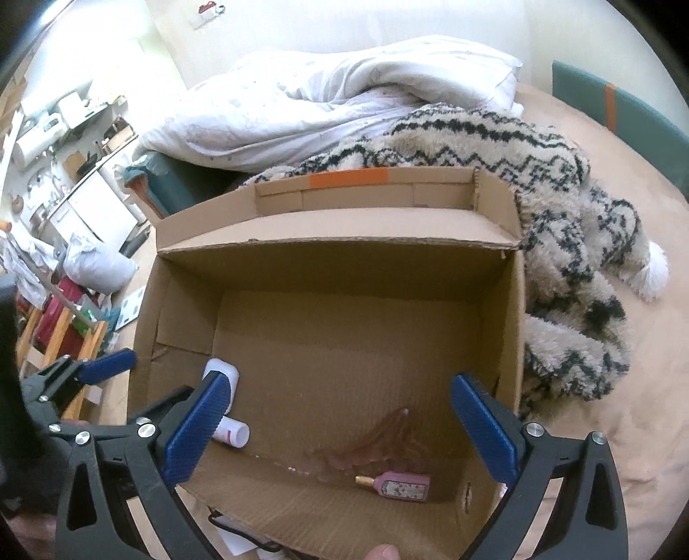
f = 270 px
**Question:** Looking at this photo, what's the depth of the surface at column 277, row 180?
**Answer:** 0.331m

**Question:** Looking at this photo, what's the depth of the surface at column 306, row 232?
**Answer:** 0.165m

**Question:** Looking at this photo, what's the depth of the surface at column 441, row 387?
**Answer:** 0.198m

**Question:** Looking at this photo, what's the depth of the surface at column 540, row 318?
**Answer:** 0.165m

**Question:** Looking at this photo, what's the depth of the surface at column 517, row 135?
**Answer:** 0.257m

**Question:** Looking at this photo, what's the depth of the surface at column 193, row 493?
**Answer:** 0.130m

